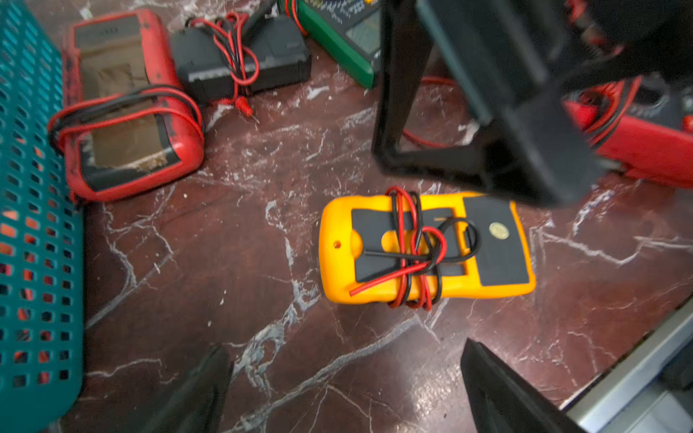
Sweeping a sheet leftward across the whole view, which ends up covered first: the taped red meter at column 126, row 132 or the orange multimeter at column 359, row 220?
Answer: The orange multimeter
Is a rightward move in the image the correct choice for getting from the taped red meter at column 126, row 132 to the green meter at column 343, row 23?
Answer: Yes
